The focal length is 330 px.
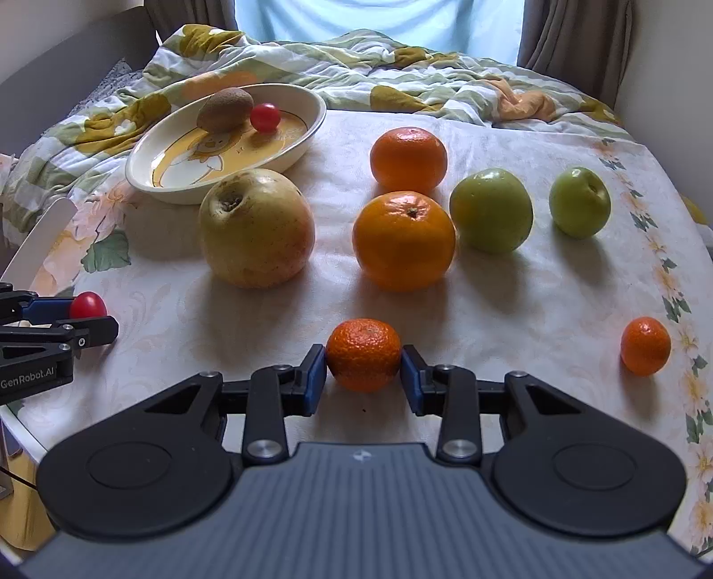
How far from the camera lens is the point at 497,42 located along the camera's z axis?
108.8 centimetres

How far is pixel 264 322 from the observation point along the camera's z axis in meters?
0.178

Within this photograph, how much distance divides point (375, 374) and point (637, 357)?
0.502ft

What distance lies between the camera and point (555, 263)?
19.6 cm

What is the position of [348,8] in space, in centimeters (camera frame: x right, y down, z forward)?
(-4.9, -113.6, 108.4)

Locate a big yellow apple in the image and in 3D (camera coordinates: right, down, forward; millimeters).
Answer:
[256,227], at (-50, -22, 156)

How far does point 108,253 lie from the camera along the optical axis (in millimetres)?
215

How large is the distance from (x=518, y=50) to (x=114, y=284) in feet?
4.915

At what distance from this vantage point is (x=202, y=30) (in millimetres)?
794

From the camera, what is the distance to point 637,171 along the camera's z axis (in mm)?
267

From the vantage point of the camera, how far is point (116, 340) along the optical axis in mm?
169

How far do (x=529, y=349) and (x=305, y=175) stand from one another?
20.4 centimetres

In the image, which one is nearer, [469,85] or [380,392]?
[380,392]

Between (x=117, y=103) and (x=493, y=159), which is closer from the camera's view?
(x=493, y=159)

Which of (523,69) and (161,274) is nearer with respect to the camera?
(161,274)

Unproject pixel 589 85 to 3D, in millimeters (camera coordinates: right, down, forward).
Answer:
(940, -770, 949)

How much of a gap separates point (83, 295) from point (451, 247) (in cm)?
22.9

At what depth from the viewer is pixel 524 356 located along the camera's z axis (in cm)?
16.0

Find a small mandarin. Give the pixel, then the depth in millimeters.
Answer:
(363, 354), 124 millimeters
